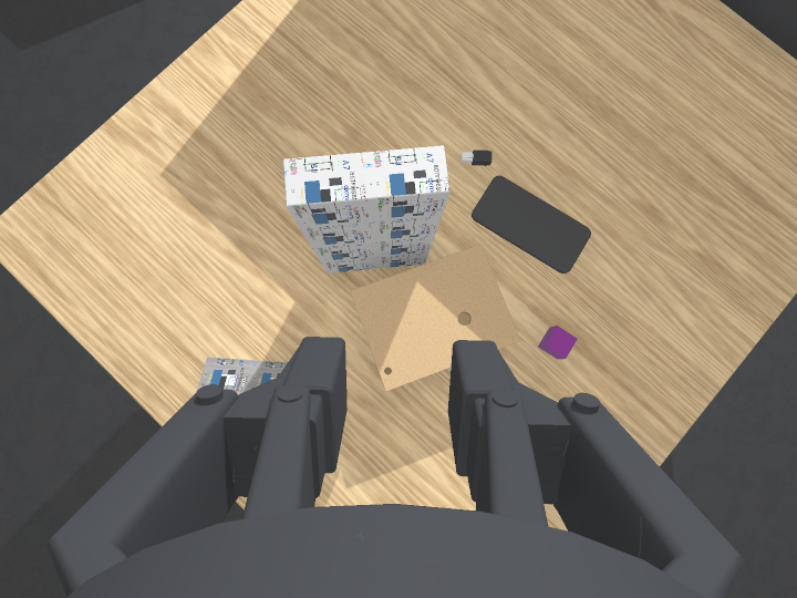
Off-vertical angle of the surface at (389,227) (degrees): 0
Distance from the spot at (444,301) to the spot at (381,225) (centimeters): 14.0
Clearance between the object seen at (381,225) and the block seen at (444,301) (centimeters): 1.4
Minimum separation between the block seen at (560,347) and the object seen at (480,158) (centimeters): 23.7
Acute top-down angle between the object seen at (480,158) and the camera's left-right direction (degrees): 2
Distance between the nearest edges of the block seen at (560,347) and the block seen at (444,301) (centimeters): 4.4
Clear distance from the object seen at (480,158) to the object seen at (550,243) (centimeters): 1.9
